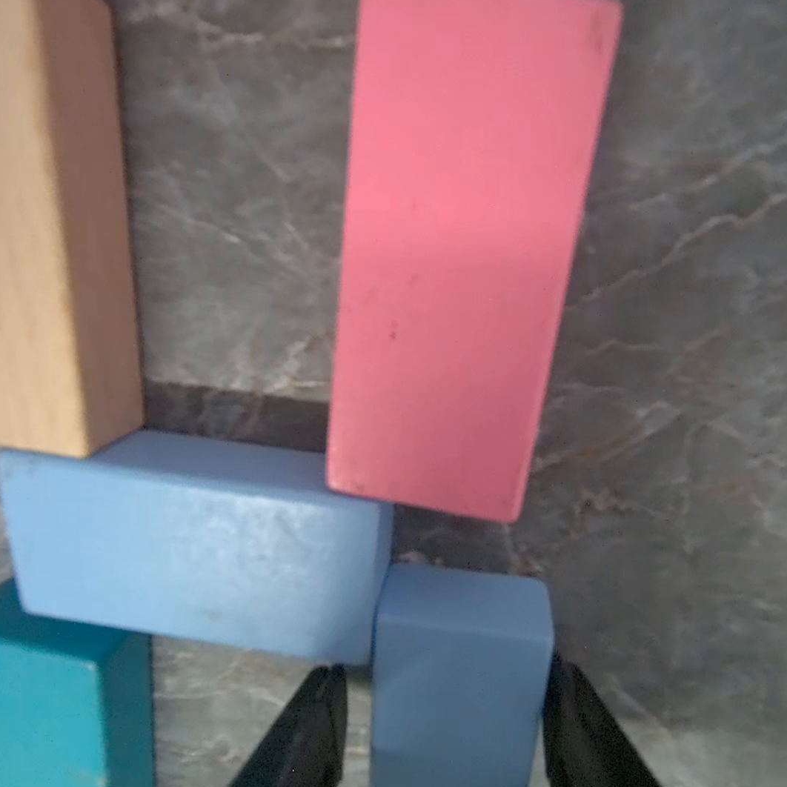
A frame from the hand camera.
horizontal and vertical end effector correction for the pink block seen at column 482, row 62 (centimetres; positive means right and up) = (+0, +10)
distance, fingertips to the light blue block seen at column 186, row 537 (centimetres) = 5
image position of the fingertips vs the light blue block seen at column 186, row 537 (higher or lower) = lower
